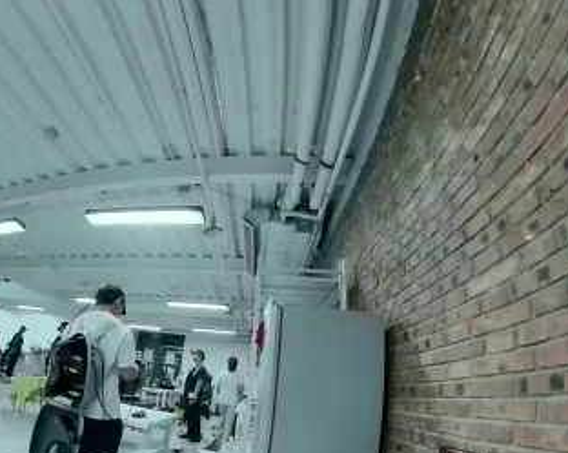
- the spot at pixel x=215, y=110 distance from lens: 2.10 metres
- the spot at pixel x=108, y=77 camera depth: 1.72 metres
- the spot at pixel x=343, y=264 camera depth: 2.03 metres
